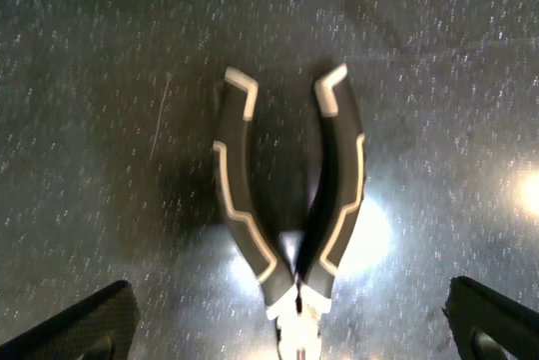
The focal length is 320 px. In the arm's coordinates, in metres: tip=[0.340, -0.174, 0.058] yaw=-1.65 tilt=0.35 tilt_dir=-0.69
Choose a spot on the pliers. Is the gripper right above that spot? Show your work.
Pliers: pixel (305, 285)
Going straight down, the gripper lands at: (274, 260)
Offset right in the image ≈ 0.013 m
Offset up in the image ≈ -0.012 m
Image right, in the arm's axes = (cos(yaw), sin(yaw)) = (cos(-1.65), sin(-1.65)) = (-0.079, -0.997)
Image up, in the arm's axes = (-sin(yaw), cos(yaw)) = (0.997, -0.079)
Move = offset right × image right + offset up × image up = 0.013 × (-0.079, -0.997) + (-0.012) × (0.997, -0.079) = (-0.013, -0.012) m
Target = tip + move = (0.340, -0.174) + (-0.013, -0.012) = (0.327, -0.186) m
Distance to move = √((-0.013)² + (-0.012)²) = 0.018 m
Lined up (within 0.02 m)? 0.018 < 0.02, so yes
